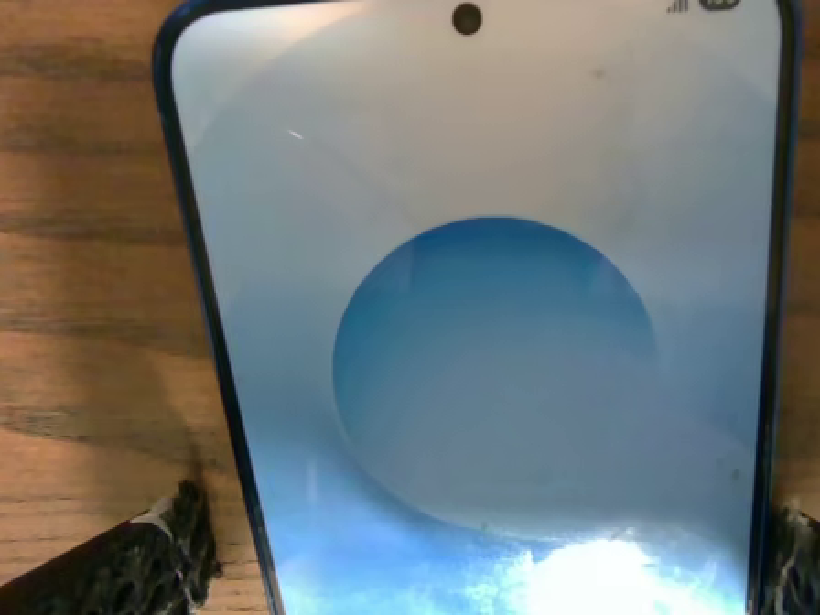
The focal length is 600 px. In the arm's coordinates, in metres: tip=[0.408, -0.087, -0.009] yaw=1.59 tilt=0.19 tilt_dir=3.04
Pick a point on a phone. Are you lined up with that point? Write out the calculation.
Phone: pixel (482, 172)
Going straight down, the gripper lands at: (478, 540)
Offset right in the image ≈ 0.000 m
Offset up in the image ≈ 0.057 m
Image right, in the arm's axes = (cos(yaw), sin(yaw)) = (cos(1.59), sin(1.59)) = (-0.019, 1.000)
Image up, in the arm's axes = (-sin(yaw), cos(yaw)) = (-1.000, -0.019)
Move = offset right * image right + offset up * image up = 0.000 * (-0.019, 1.000) + 0.057 * (-1.000, -0.019) = (-0.057, -0.001) m
Goal = tip + move = (0.408, -0.087) + (-0.057, -0.001) = (0.351, -0.088) m
Length of the move = sqrt((-0.057)^2 + (-0.001)^2) = 0.057 m
Lined up (within 0.02 m)? 0.057 >= 0.02, so no
